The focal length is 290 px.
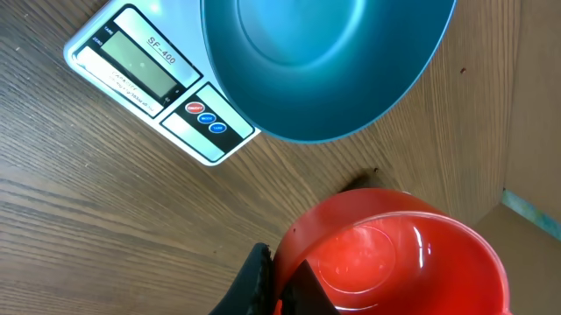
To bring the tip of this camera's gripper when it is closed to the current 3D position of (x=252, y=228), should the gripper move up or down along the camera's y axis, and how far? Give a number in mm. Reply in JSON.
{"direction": "down", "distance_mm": 61}

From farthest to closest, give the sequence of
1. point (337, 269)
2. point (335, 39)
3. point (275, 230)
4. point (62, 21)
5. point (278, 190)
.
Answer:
1. point (275, 230)
2. point (278, 190)
3. point (335, 39)
4. point (62, 21)
5. point (337, 269)

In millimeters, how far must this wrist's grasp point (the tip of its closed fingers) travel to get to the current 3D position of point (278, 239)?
338

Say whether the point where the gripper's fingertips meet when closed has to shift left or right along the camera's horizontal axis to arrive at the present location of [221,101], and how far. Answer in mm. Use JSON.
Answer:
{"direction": "left", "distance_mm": 50}

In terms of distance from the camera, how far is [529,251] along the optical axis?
2.306 feet

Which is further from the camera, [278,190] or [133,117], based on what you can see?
[278,190]

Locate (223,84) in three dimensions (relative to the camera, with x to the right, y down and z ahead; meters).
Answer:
(-0.031, -0.039, 0.150)

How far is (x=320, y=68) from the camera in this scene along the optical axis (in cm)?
23.8

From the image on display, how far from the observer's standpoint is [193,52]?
210mm

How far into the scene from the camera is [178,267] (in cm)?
36.2

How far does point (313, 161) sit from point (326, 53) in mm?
155

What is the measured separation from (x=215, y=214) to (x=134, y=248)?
9.4cm

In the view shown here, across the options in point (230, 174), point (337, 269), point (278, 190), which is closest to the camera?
point (337, 269)

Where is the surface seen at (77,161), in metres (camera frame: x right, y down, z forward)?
(-0.172, 0.003, 0.238)

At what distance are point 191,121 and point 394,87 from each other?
16.6cm

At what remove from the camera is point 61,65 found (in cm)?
19.9

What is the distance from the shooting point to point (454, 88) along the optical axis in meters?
0.406

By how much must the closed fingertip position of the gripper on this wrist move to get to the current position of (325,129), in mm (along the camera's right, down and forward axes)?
(34, -55, 115)

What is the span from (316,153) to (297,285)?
0.974ft

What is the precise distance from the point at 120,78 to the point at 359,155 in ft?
0.986

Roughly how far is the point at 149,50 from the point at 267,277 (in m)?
0.188

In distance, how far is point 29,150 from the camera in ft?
0.717

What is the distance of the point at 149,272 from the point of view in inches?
13.62

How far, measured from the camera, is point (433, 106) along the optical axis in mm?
408

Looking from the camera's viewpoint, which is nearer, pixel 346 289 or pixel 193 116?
pixel 346 289

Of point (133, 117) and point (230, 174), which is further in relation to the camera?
point (230, 174)

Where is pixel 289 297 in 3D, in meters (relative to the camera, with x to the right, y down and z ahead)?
(0.002, 0.032, 0.065)
